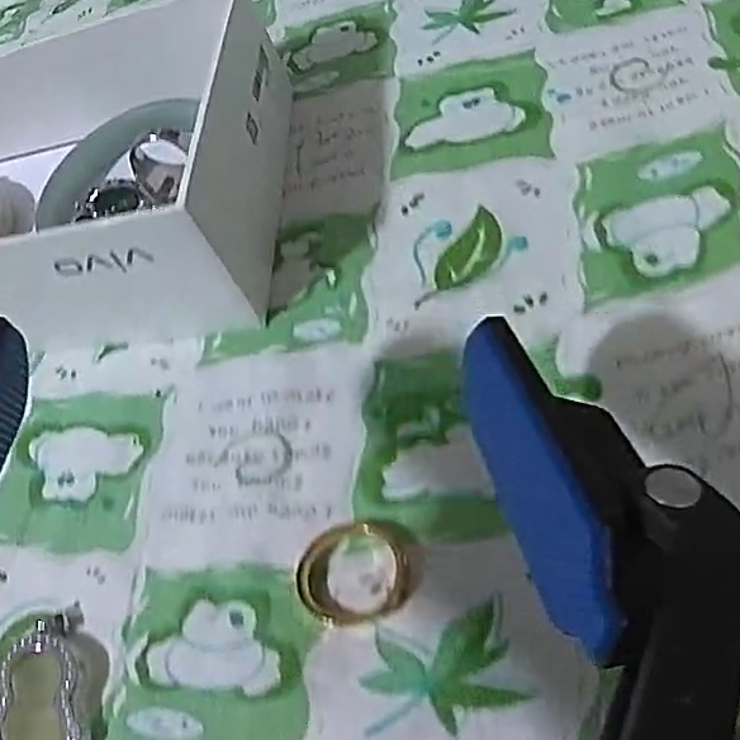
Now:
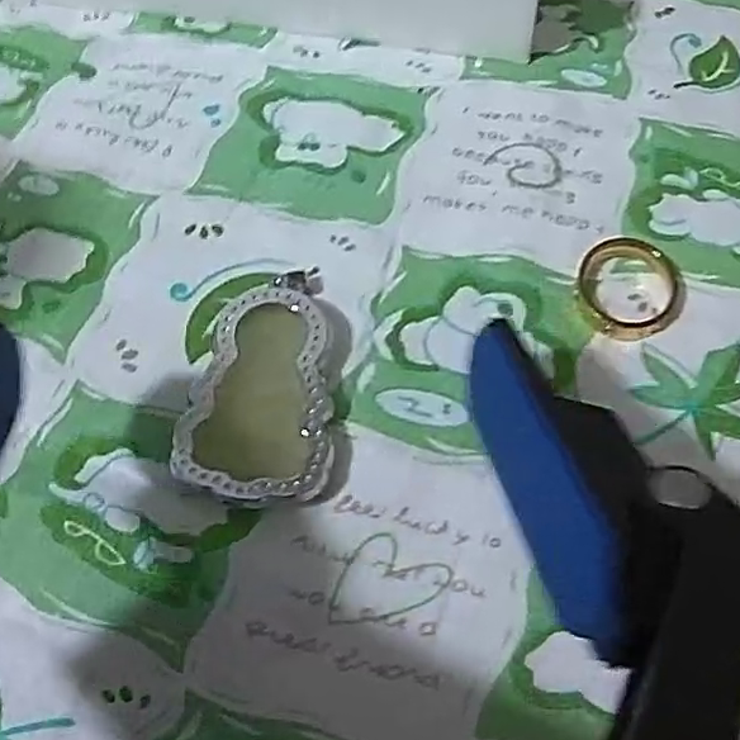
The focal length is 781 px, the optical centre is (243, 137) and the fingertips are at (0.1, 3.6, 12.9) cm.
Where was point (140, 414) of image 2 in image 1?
out of view
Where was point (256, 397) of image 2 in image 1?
[39, 724]
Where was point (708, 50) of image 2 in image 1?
[461, 235]
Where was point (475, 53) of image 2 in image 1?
[214, 330]
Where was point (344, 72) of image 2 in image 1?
[94, 390]
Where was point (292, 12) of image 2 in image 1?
[50, 333]
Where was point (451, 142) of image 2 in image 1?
[185, 448]
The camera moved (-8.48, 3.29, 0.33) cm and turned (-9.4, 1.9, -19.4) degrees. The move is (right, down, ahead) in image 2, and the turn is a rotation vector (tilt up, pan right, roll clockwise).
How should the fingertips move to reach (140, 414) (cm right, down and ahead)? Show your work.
Match in image 1: out of view, so can't triangulate
Depth by eye ≈ 13.8 cm
Right of the camera ≈ -1.9 cm
Down from the camera ≈ 5.2 cm
Offset = (right, down, depth) - fingertips = (-1.9, 5.2, 13.8) - (0.1, 3.6, 12.9) = (-2.0, 1.6, 0.9) cm
Between the fingers? maybe
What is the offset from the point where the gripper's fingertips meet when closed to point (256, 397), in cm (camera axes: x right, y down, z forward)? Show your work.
Match in image 1: (39, 724)
Lens distortion: too large to triangulate
Depth by eye ≈ 13.4 cm
Right of the camera = (x - centre x) × depth / focal length = (256 - 243) × 13.4 / 781 = 0.2 cm
Down from the camera = (y - centre y) × depth / focal length = (397 - 137) × 13.4 / 781 = 4.5 cm
Offset = (right, down, depth) - fingertips = (0.2, 4.5, 13.4) - (0.1, 3.6, 12.9) = (0.1, 0.9, 0.5) cm
Between the fingers? maybe
